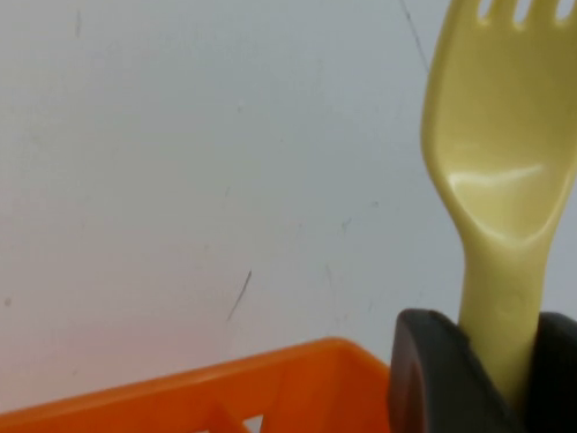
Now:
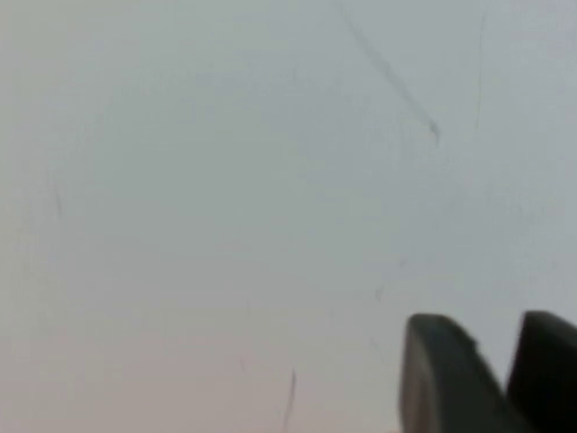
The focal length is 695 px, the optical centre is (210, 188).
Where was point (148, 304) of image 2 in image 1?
[134, 143]
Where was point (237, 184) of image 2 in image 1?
[248, 54]
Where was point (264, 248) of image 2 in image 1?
[256, 130]
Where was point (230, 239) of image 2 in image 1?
[227, 108]
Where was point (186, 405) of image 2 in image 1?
[143, 261]
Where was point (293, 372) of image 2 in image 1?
[251, 263]
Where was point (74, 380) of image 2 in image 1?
[44, 194]
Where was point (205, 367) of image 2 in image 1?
[171, 229]
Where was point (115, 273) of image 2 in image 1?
[111, 100]
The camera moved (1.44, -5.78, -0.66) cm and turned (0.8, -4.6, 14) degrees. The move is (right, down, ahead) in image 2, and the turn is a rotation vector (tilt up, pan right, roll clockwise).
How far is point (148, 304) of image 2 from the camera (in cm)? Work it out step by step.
In image 1: (134, 143)
Lens distortion: small
With the camera's turn undone = (134, 143) rotated by (-0.8, 4.6, -14) degrees = (182, 166)
Shift in y = 166 - 304 = -138 px
Pixels from centre = 166 - 188 = -22 px
Depth = (focal length * move down - pixels from centre * move ahead) / shift = (695 * (-5.78) - (-22) * (-0.66)) / (-138) = (-4017.1 - 14.52) / (-138) = -4031.62 / (-138) = 29.2 cm
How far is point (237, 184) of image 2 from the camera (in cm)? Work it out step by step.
In image 1: (248, 54)
Lens distortion: small
With the camera's turn undone = (248, 54) rotated by (-0.8, 4.6, -14) degrees = (271, 51)
Shift in y = 51 - 184 = -133 px
Pixels from centre = 51 - 188 = -137 px
Depth = (focal length * move down - pixels from centre * move ahead) / shift = (695 * (-5.78) - (-137) * (-0.66)) / (-133) = (-4017.1 - 90.42) / (-133) = -4107.52 / (-133) = 30.9 cm
